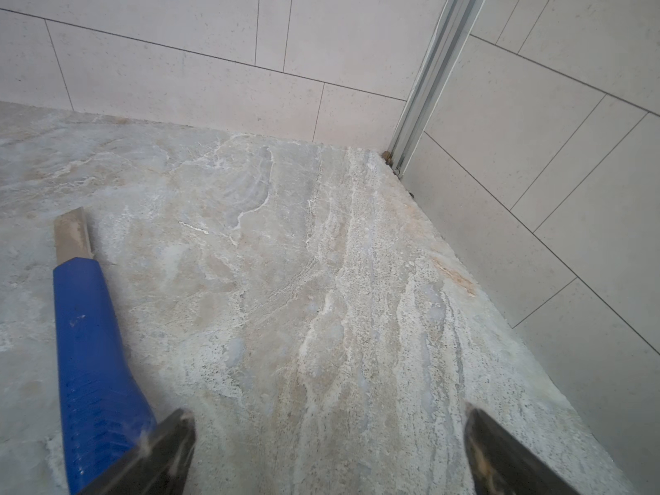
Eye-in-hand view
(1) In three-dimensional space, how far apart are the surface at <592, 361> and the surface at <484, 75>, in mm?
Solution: Approximately 328 mm
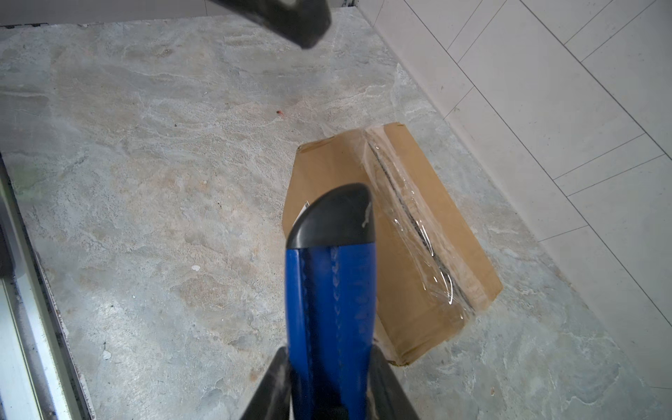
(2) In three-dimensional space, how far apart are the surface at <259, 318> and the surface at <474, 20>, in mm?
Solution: Approximately 635 mm
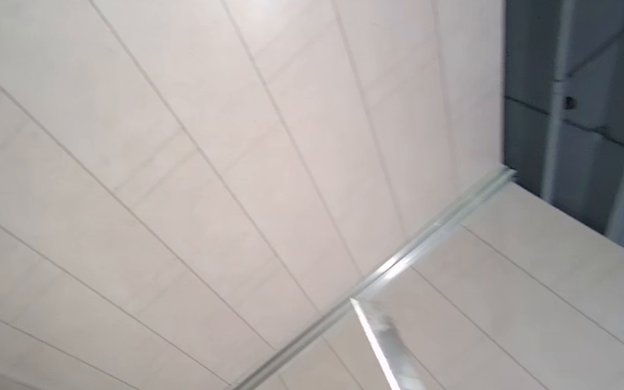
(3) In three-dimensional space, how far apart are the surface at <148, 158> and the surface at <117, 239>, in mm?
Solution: Approximately 130 mm
